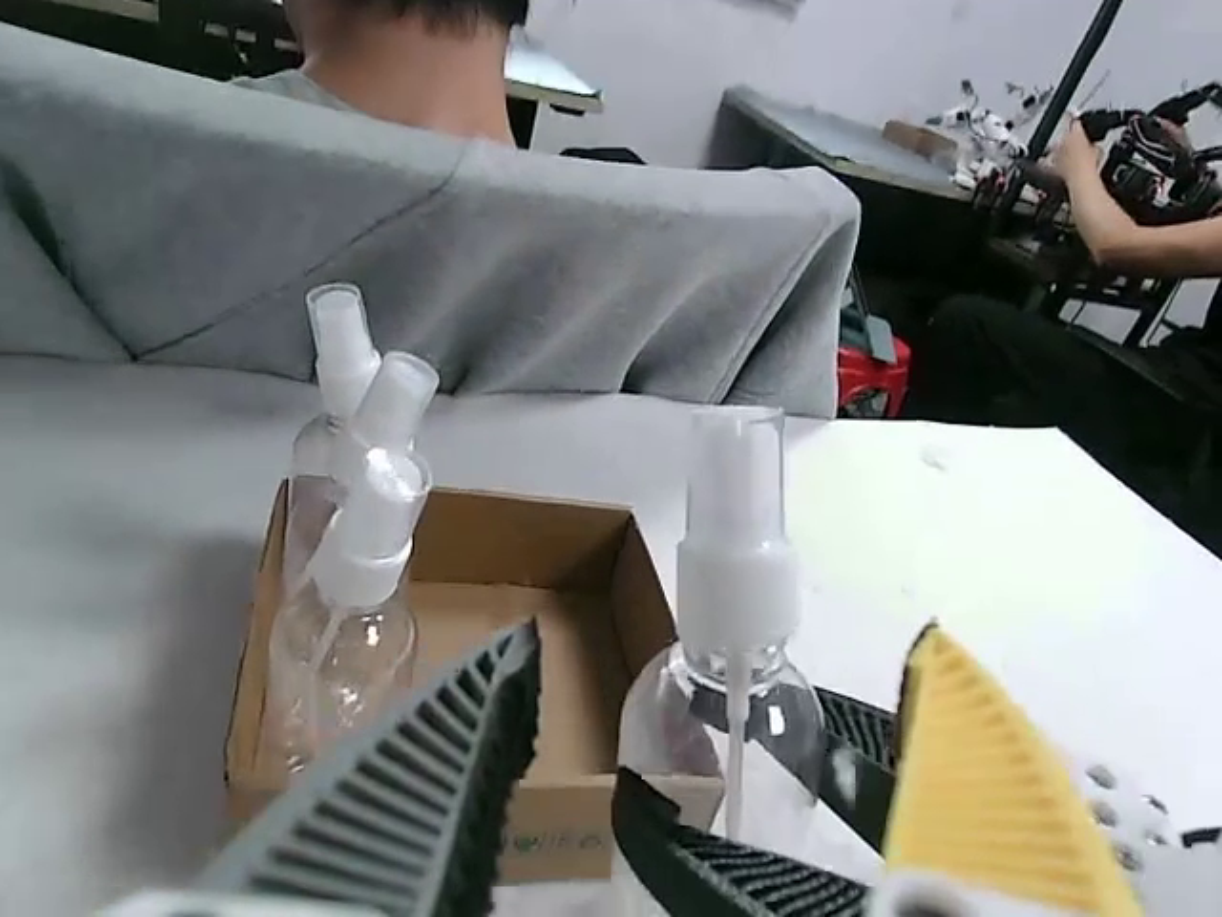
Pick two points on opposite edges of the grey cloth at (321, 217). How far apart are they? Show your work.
True size ≈ 41.1 cm
Endpoints: (20, 191), (848, 265)
Size in the image = sqrt((848 - 20)^2 + (265 - 191)^2) = 831 px
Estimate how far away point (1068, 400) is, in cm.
158.8
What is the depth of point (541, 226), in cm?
38.7
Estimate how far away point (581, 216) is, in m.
0.39
